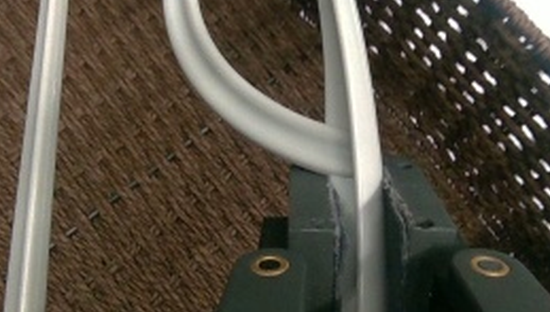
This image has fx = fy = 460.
<question>Does the spot at pixel (x=211, y=234) appear closer to the camera than the spot at pixel (x=400, y=5) in this picture? Write 1 for yes and 0 for no.</question>
<answer>0</answer>
<question>Tell me the distance between the camera and the spot at pixel (x=107, y=245). [millimetres]</question>
<answer>230</answer>
<question>How far does the spot at pixel (x=98, y=26) sit from the spot at pixel (x=304, y=289) in millimetres?</question>
<answer>236</answer>
<question>What's the camera's distance to the spot at pixel (x=98, y=26) in millimetres?</question>
<answer>260</answer>
<question>please estimate depth for the spot at pixel (x=304, y=289)
[millimetres]</question>
<answer>66</answer>
<question>How far off is the spot at pixel (x=190, y=9) from whoever took this picture in millimetres?</question>
<answer>128</answer>
<question>What distance separates the spot at pixel (x=400, y=5) from the spot at pixel (x=211, y=234) in millimetres?</question>
<answer>140</answer>
